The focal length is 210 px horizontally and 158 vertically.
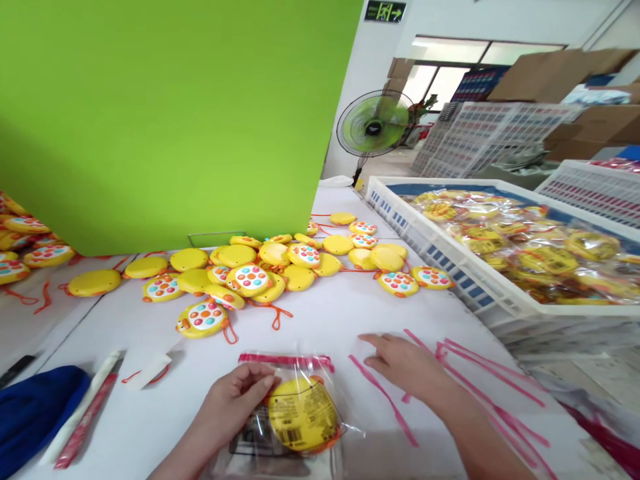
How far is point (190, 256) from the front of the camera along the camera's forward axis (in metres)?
0.48

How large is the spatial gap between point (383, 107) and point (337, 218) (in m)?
1.23

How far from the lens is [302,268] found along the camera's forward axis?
1.627 feet

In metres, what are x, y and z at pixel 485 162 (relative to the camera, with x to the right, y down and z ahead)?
(1.849, -1.177, 2.792)

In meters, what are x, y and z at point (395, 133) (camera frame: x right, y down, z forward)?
(0.513, -0.993, 1.600)

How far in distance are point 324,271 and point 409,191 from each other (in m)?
0.76

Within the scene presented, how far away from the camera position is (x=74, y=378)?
249 mm

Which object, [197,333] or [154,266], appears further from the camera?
[154,266]

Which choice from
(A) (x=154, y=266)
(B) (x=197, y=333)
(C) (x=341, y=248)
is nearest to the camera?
(B) (x=197, y=333)

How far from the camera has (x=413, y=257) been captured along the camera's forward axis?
668mm

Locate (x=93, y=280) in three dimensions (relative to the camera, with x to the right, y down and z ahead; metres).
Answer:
(-0.478, 0.115, 0.364)

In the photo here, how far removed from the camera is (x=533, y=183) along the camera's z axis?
89.79 inches

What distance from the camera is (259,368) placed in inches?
11.65

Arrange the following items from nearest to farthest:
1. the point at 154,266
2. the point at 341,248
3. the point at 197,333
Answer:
the point at 197,333 < the point at 154,266 < the point at 341,248

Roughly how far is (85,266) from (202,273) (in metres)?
0.34

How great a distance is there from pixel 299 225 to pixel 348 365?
417 mm

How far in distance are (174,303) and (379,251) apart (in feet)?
1.64

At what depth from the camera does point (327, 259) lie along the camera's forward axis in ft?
1.78

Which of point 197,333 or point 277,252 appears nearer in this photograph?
point 197,333

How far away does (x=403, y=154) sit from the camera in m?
5.16

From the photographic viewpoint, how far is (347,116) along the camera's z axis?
1.46 metres

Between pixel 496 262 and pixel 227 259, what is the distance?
645 millimetres
